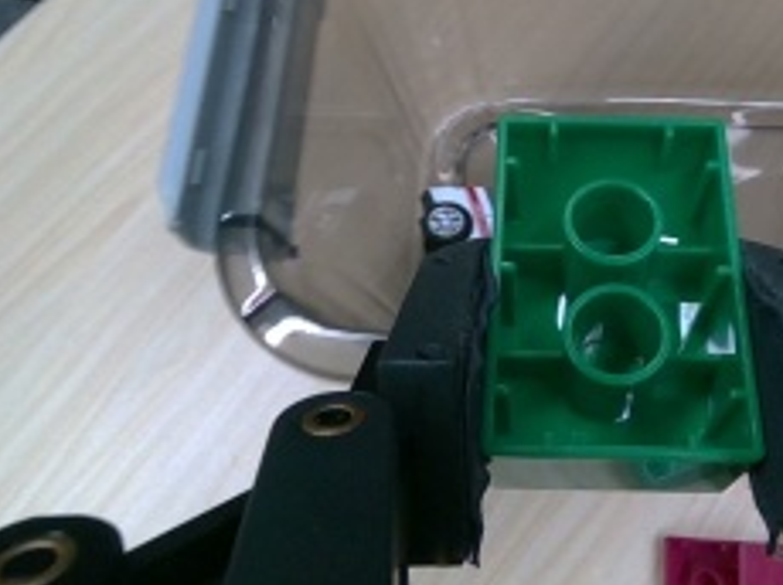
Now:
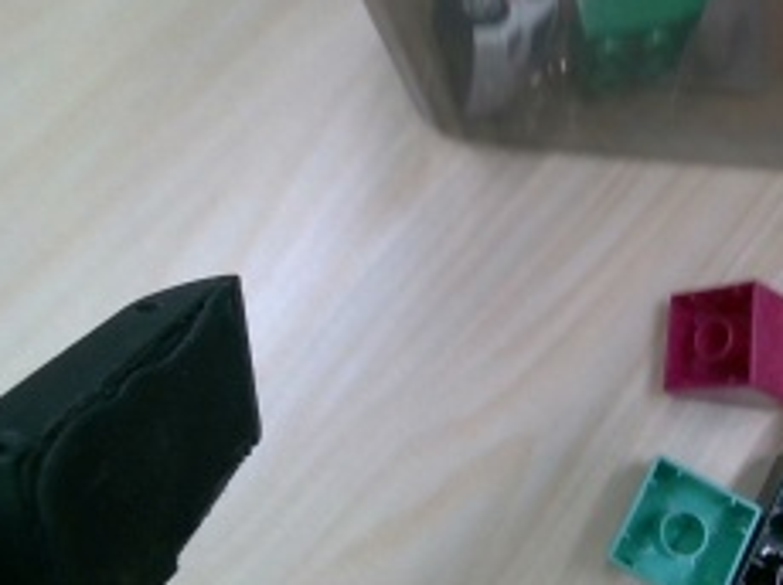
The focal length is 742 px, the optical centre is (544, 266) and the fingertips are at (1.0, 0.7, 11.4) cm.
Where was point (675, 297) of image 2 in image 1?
[669, 540]
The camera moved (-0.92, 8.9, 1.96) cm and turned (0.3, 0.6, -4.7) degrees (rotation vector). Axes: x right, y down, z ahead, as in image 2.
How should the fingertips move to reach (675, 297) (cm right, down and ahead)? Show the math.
Same point in image 1: (669, 540)
Lens distortion: small
With the camera's turn undone = (669, 540) rotated by (-0.3, -0.6, 4.7) degrees = (638, 553)
Disparity in y = 553 - 297 = 256 px
Pixels from centre = 553 - 266 = 287 px
Depth = (focal length × move down - pixels from centre × move ahead) / disparity = (742 × 8.9 - 287 × 1.96) / 256 = (6603.8 - 562.52) / 256 = 6041.28 / 256 = 23.6 cm
Right of the camera = (x - centre x) × depth / focal length = (675 - 544) × 23.6 / 742 = 4.2 cm
Down from the camera = (y - centre y) × depth / focal length = (297 - 266) × 23.6 / 742 = 1.0 cm
From the fingertips = (right, down, depth) - fingertips = (4.2, 1.0, 23.6) - (1.0, 0.7, 11.4) = (3.2, 0.3, 12.2) cm
Between the fingers? no
